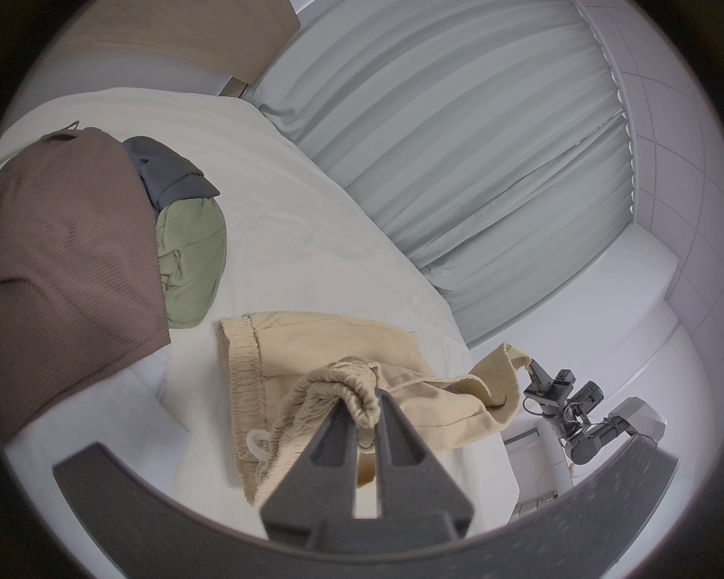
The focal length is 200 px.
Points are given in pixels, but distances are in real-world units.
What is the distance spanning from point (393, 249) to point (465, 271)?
682 mm

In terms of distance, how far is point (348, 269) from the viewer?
0.46m

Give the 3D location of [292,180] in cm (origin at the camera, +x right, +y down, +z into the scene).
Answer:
(-20.1, -31.5, 50.1)

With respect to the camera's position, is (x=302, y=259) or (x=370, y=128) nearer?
(x=302, y=259)

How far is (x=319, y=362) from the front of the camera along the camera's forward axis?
20.6cm

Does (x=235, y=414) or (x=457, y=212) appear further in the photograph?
(x=457, y=212)

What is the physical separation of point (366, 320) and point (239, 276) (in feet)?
0.79

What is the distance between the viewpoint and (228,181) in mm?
279

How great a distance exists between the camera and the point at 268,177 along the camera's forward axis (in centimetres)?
40.4

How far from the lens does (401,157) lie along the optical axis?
0.91 metres

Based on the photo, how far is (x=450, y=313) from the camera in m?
1.48

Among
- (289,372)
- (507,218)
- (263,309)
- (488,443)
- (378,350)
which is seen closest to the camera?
(289,372)

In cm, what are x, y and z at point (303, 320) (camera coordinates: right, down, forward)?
(-7.0, 3.6, 22.7)

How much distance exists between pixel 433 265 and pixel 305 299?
1.29 meters

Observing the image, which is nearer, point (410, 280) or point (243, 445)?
point (243, 445)

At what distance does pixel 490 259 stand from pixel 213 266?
63.36 inches

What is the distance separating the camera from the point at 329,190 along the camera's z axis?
29.93 inches

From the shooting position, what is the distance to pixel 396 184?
1.01 meters

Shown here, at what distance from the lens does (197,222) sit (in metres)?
0.16

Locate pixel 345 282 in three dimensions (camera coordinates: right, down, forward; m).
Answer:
(-0.034, -0.017, 0.414)

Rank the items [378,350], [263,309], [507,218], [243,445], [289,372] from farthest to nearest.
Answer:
1. [507,218]
2. [378,350]
3. [263,309]
4. [289,372]
5. [243,445]

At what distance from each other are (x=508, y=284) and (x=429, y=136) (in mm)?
1360

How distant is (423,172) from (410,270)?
56.4 centimetres
